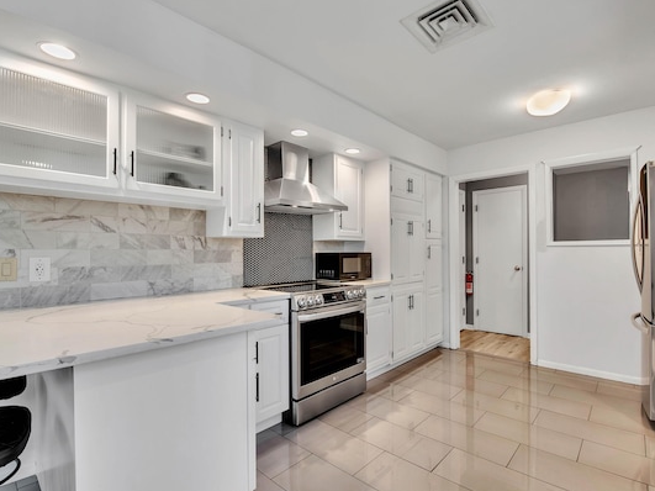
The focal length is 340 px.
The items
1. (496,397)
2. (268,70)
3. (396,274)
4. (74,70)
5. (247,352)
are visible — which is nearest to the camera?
(247,352)

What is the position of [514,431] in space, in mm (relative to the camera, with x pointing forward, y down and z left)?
(2198, 1235, -1251)

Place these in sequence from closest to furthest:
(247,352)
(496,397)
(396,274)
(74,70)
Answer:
(247,352)
(74,70)
(496,397)
(396,274)

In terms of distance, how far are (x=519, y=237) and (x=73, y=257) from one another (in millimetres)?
4797

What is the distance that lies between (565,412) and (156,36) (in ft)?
11.6

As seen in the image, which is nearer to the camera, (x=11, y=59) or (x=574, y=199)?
(x=11, y=59)

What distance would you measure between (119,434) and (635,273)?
3212 mm

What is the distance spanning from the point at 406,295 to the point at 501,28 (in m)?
2.43

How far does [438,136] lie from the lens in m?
3.72

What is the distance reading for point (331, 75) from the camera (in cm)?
249

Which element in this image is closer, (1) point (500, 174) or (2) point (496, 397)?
(2) point (496, 397)

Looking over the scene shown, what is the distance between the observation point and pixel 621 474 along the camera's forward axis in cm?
173

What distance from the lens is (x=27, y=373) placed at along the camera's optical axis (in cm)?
95

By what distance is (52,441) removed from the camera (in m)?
1.45

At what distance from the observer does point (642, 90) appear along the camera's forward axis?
8.39 feet

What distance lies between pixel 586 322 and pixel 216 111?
3693 millimetres

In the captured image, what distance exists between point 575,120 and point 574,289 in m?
1.64

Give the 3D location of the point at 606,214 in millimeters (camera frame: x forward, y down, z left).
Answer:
(3800, -365, -3244)

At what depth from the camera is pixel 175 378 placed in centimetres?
131

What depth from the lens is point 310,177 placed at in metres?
3.44

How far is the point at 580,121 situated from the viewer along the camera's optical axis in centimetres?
320

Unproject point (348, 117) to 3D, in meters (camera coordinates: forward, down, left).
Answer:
(2.85, -1.05, -0.18)
